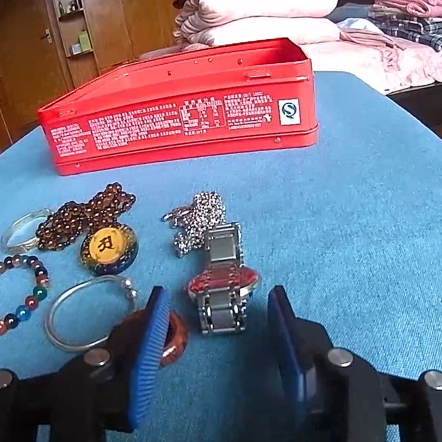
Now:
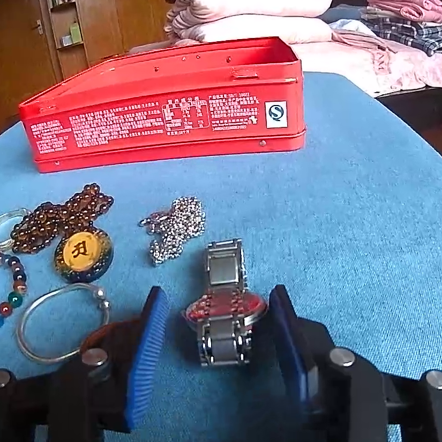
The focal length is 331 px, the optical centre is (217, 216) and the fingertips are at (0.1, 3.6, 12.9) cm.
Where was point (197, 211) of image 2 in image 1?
[218, 205]
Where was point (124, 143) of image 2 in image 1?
[143, 144]
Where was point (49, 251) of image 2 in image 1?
[75, 247]
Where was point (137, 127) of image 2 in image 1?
[156, 128]
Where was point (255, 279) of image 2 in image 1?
[276, 264]
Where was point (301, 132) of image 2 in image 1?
[314, 128]
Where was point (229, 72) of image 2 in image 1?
[241, 73]
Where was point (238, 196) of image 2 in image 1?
[255, 190]
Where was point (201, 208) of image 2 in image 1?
[222, 202]
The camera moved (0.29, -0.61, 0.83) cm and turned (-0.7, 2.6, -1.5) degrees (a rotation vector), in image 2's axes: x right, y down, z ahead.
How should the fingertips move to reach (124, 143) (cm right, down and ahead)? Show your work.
Match in image 1: (143, 144)
Lens distortion: small
Corrected for the turn = (143, 144) rotated by (0.7, -2.6, 1.5) degrees = (129, 137)
Disparity in y = 137 − 143 = -6 px, too small to triangulate
Depth ≈ 25.3 cm
Right of the camera ≈ -7.5 cm
Down from the camera ≈ -5.9 cm
Offset = (right, down, depth) − fingertips = (-7.5, -5.9, 25.3) − (0.1, 3.6, 12.9) = (-7.6, -9.5, 12.4) cm
Would closing now pinch that exact spot? no
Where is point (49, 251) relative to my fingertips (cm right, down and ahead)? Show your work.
Match in image 1: (75, 247)
Lens distortion: too large to triangulate
Depth ≈ 17.6 cm
Right of the camera ≈ -9.9 cm
Down from the camera ≈ 2.1 cm
Offset = (right, down, depth) − fingertips = (-9.9, 2.1, 17.6) − (0.1, 3.6, 12.9) = (-10.0, -1.5, 4.7) cm
Would closing now pinch that exact spot? no
